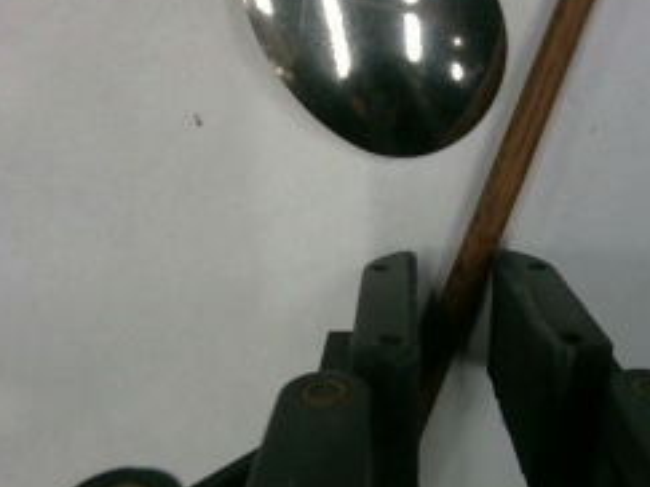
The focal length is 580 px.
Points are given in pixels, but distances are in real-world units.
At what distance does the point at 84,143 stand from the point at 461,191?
0.068 m

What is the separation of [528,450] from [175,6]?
0.091 m

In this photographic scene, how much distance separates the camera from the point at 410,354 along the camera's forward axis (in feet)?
0.223

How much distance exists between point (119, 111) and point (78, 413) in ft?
0.196

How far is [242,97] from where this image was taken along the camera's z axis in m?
0.106

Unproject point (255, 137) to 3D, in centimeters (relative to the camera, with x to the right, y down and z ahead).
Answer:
(-1.2, -1.9, 10.6)

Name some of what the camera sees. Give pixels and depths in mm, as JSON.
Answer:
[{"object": "brown chopstick", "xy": [522, 127], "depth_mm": 98}, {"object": "steel spoon", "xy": [375, 33], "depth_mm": 98}]

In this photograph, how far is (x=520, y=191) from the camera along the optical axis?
0.100m

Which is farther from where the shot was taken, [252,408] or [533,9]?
[252,408]

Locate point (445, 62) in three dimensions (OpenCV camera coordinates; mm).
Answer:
(21, -31, 98)

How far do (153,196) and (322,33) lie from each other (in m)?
0.042

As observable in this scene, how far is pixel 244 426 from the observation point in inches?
4.60

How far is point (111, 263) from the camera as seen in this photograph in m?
0.115

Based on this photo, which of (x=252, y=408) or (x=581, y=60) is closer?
(x=581, y=60)

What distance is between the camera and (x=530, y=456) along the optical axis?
7.1 cm

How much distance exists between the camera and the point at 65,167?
0.113 meters

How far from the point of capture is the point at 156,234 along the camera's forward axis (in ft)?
0.370
